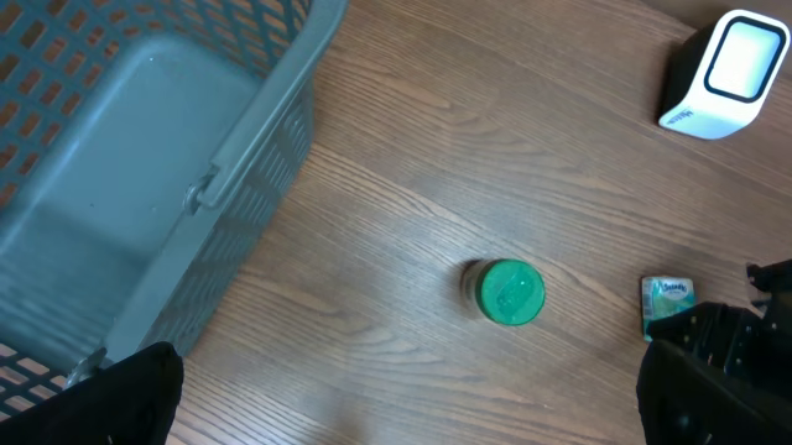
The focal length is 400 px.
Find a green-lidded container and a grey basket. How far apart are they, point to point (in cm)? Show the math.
Green-lidded container: pixel (501, 282), depth ~ 39.4 cm
Grey basket: pixel (157, 99), depth ~ 46.7 cm
Difference in the image plane ~ 43.4 cm
Depth difference = 46.7 - 39.4 = 7.3 cm
Distance = sqrt(difference in the image plane**2 + depth difference**2) = sqrt(43.4**2 + 7.3**2) = 44.0 cm
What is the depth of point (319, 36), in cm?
22.1
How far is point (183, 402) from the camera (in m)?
0.437
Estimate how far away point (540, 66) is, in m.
0.514
